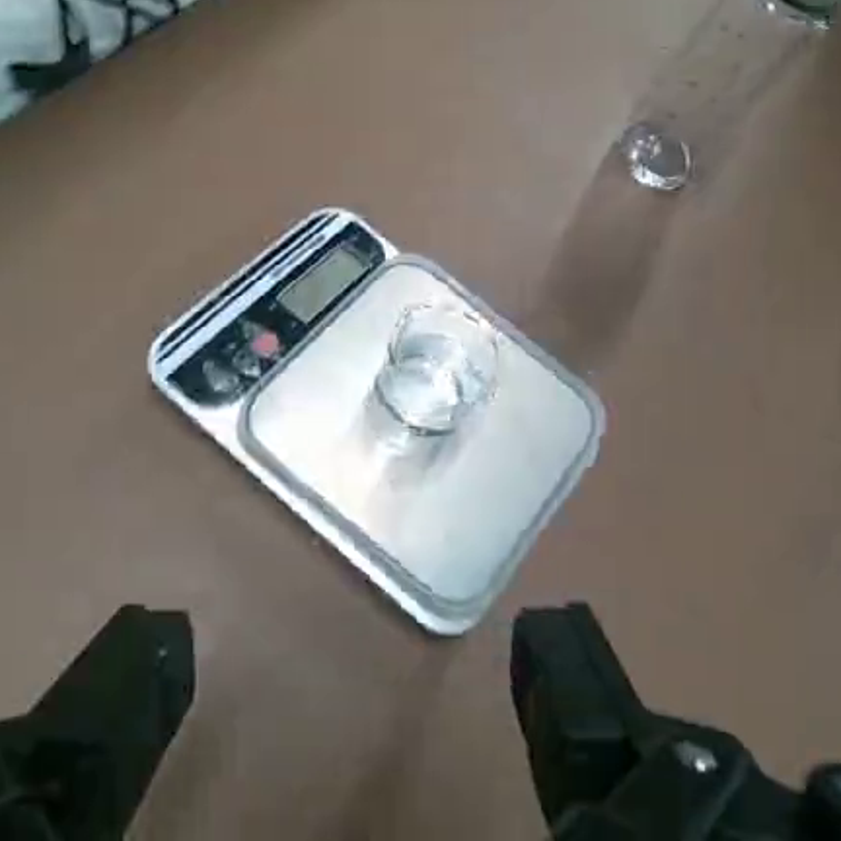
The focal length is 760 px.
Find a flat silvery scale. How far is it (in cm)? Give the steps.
Position in the image: (503, 489)
Edge pixels: (239, 271), (536, 534)
Size in pixels = √((536 − 239)² + (534 − 271)²) = 397 px
True size ≈ 20.1 cm
Distance from the camera = focal length × true size ÷ size in pixels = 760 × 20.1 ÷ 397 = 38.5 cm
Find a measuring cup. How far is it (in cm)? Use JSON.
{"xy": [437, 366], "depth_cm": 38.5}
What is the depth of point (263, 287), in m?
0.392
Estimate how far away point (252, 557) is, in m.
0.352
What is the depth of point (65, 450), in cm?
35.0
